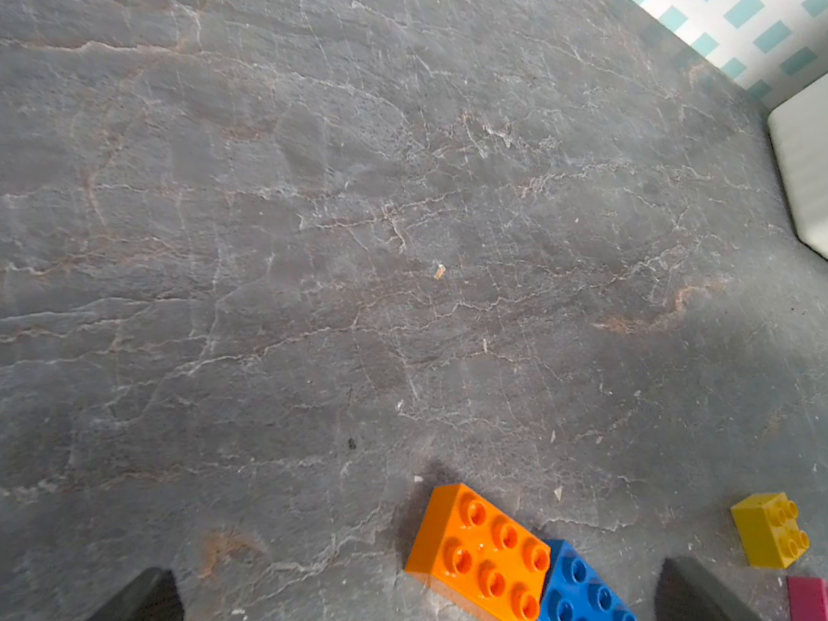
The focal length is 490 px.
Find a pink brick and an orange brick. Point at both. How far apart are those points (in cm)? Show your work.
Pink brick: at (824, 609), depth ~ 28.5 cm
Orange brick: at (476, 557), depth ~ 17.5 cm
Gap across the image ~ 22.9 cm
Depth gap = 28.5 - 17.5 = 11.0 cm
Distance = sqrt(gap across the image**2 + depth gap**2) = sqrt(22.9**2 + 11.0**2) = 25.4 cm
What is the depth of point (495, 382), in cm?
23.2
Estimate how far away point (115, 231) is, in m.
0.17
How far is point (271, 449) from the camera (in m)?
0.17
